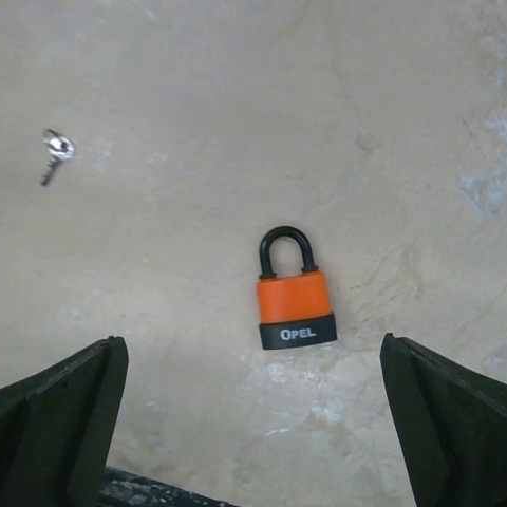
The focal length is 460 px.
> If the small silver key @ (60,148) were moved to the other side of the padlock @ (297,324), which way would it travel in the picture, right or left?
right
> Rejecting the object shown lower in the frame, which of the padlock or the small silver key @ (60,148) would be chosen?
the small silver key
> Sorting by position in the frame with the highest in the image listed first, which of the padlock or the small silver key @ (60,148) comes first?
the small silver key
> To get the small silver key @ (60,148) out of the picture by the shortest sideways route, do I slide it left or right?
left
